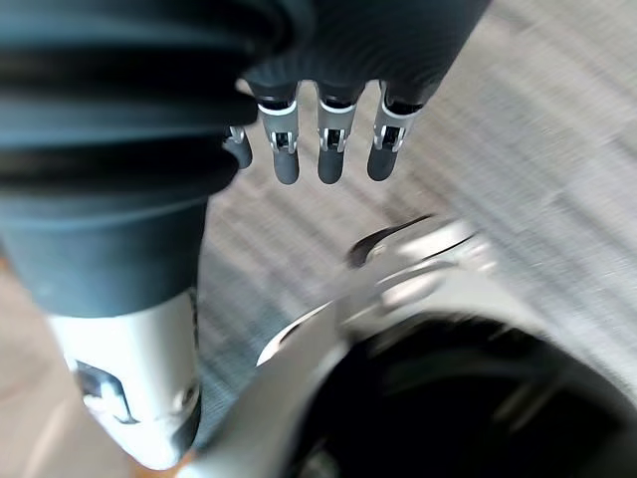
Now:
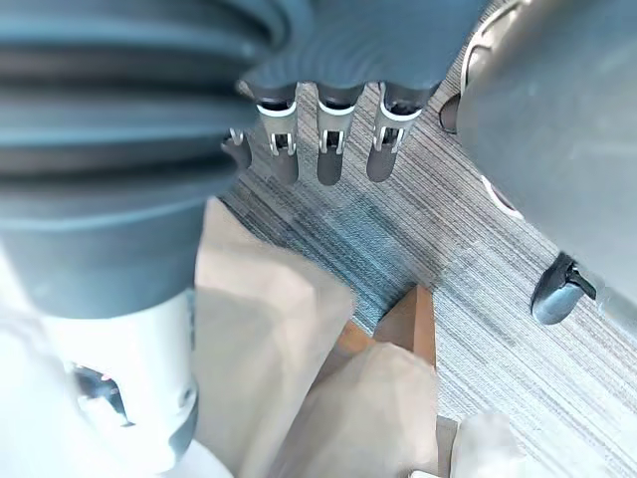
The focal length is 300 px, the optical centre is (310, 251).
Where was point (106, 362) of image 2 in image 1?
on the gripper
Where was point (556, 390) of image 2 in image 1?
out of view
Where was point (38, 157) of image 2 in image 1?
on the gripper
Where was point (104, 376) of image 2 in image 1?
on the gripper
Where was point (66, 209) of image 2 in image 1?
on the gripper
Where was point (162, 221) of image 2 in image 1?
on the gripper
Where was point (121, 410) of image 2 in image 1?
on the gripper
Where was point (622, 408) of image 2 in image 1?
out of view
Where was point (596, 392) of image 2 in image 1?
out of view
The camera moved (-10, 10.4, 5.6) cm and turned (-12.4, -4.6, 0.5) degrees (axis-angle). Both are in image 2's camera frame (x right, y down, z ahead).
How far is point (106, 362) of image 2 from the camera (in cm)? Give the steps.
Match in image 1: it moves with the camera, so can't triangulate
Depth by eye ≈ 6.2 cm
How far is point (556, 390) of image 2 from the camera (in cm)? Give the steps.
Match in image 1: out of view, so can't triangulate
Depth by eye ≈ 60.9 cm
